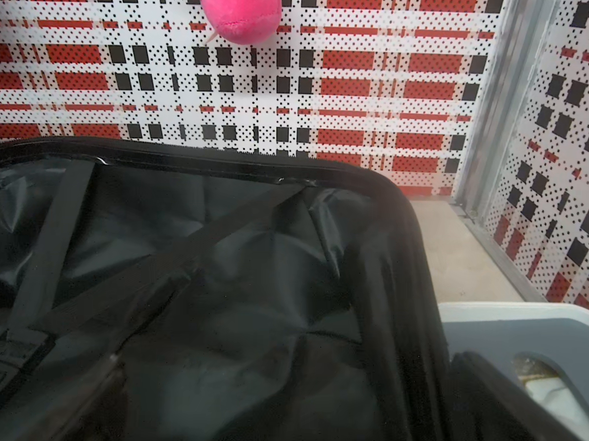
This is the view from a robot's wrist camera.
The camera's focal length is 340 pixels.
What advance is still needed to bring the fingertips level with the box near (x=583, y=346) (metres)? Approximately 0.103 metres
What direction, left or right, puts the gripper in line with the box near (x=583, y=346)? Right
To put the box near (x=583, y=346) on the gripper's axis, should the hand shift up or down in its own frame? Down
